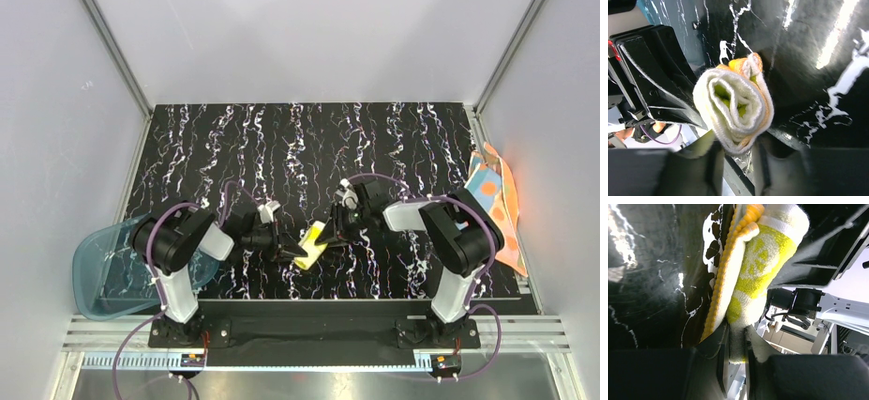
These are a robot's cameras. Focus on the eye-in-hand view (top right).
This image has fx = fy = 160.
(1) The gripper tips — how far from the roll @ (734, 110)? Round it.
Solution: That's about 2 in.
